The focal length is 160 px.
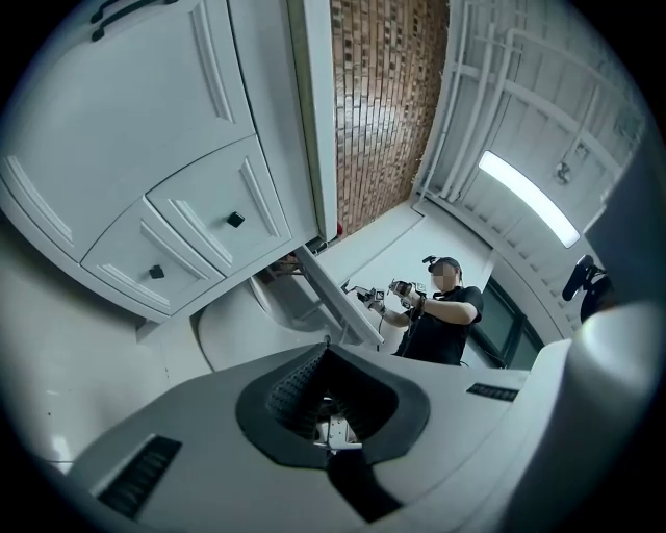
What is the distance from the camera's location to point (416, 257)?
1306 mm

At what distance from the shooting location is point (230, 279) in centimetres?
39.6

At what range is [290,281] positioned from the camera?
4.090 feet

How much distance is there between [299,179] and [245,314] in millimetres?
597

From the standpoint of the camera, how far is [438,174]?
4.743 feet

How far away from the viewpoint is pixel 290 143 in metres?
0.258

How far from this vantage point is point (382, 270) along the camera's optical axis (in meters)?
1.276

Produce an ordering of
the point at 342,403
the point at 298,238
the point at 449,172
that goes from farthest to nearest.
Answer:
the point at 449,172, the point at 298,238, the point at 342,403

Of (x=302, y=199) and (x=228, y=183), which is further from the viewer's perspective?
(x=302, y=199)

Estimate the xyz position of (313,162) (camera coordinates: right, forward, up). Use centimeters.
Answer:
(-3.8, 29.9, 22.1)

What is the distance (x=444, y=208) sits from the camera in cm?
151.3

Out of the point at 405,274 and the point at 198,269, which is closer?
the point at 198,269

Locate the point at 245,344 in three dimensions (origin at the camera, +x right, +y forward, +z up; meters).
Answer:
(-0.370, 0.583, -0.332)

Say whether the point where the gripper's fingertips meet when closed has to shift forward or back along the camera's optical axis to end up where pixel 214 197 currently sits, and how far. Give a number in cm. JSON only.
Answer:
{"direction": "forward", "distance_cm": 13.4}

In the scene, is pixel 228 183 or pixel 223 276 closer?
pixel 228 183

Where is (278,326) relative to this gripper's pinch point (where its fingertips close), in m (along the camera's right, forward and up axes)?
(-0.240, 0.531, -0.208)

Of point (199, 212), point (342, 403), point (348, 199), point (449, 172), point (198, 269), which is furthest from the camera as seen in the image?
point (449, 172)

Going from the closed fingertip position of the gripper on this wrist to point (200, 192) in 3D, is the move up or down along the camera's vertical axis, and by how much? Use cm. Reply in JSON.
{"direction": "up", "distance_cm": 18.7}

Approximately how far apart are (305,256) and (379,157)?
3.008 feet

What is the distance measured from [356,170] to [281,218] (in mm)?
846

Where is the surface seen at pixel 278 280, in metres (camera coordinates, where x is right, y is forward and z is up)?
(-0.431, 1.233, -0.115)

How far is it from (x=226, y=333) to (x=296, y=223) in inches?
22.50

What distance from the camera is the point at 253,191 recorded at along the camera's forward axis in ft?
0.929

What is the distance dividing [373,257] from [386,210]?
23.98 inches

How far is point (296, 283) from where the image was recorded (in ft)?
4.073

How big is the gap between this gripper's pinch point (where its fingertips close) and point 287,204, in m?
0.338

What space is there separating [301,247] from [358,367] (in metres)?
0.700
